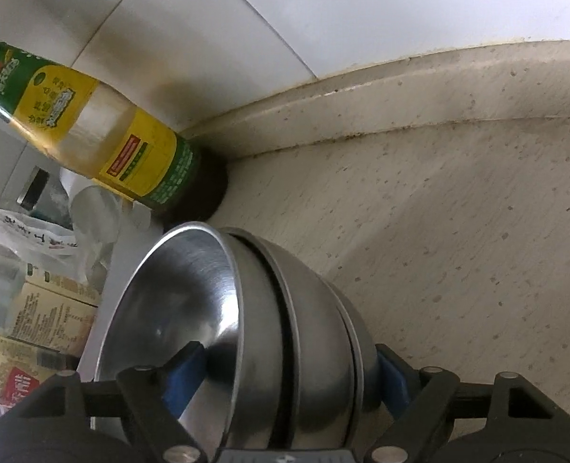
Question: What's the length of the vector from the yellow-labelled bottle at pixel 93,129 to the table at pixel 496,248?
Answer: Approx. 25.0 cm

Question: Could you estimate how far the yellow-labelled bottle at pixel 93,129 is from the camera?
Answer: Approx. 21.2 cm

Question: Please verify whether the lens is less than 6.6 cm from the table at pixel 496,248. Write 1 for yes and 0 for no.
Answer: 0

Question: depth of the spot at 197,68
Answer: Approx. 23.3 cm

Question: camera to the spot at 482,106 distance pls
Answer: Approx. 17.1 cm

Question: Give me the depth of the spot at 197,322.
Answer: Approx. 16.5 cm

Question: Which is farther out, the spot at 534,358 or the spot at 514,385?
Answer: The spot at 534,358

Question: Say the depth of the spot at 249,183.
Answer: Approx. 28.5 cm

